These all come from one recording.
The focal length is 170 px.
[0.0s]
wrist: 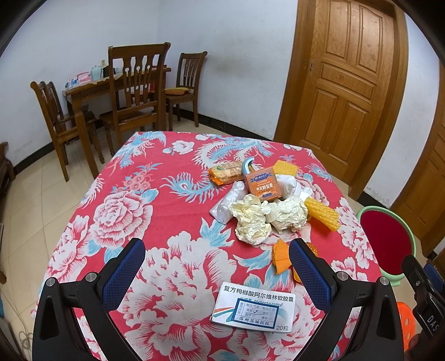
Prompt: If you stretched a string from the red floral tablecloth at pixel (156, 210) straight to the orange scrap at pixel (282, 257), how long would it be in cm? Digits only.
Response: 20.1

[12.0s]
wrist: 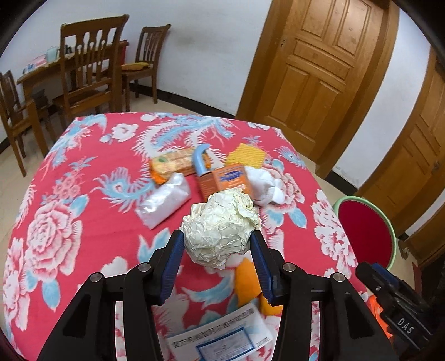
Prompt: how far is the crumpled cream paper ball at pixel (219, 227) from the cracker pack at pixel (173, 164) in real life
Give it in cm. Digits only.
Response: 15.7

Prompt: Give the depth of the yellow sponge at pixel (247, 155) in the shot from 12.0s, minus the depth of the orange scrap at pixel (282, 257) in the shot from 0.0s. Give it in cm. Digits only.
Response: 10.0

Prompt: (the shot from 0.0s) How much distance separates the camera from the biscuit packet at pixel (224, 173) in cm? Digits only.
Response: 32.1

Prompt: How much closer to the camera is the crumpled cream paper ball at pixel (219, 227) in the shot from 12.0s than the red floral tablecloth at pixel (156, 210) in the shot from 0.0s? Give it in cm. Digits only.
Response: 15.4

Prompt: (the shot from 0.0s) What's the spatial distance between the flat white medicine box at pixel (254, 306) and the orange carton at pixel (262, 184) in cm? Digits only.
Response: 17.3

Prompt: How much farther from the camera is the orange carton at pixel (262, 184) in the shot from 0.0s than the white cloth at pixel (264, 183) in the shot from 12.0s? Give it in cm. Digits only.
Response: 5.4

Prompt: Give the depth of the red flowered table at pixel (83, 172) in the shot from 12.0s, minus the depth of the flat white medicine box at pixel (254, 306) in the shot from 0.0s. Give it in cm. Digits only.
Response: 6.3

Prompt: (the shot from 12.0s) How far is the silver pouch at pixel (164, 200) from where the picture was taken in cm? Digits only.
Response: 18.6

